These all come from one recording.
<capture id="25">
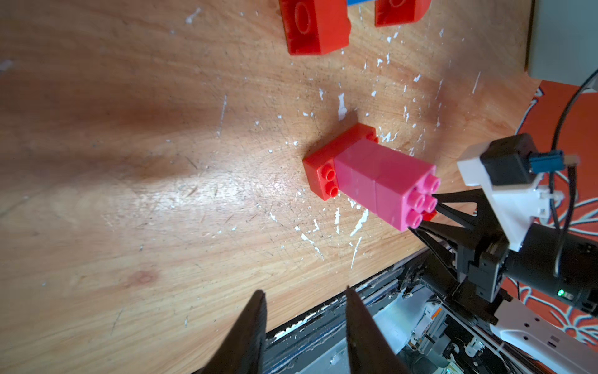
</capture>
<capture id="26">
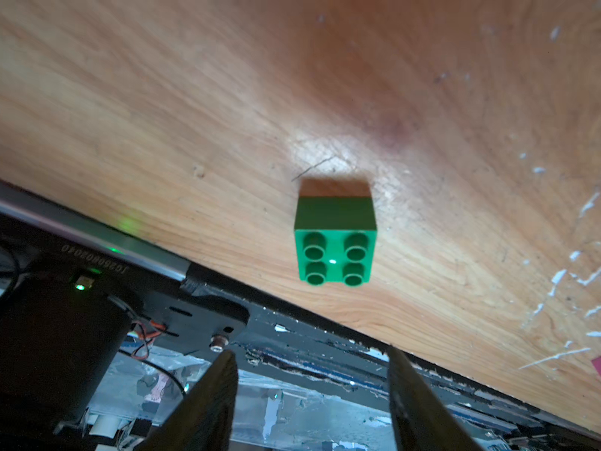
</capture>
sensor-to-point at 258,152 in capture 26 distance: 9.6 centimeters
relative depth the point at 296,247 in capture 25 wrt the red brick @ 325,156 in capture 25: 4.0 centimeters
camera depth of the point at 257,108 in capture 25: 12.6 centimeters
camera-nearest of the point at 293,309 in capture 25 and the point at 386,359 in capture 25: the point at 386,359 in capture 25
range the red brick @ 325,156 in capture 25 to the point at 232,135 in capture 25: 6.9 centimeters
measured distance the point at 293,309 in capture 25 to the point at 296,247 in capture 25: 8.6 centimeters
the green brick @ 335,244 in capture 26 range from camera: 9.8 centimeters
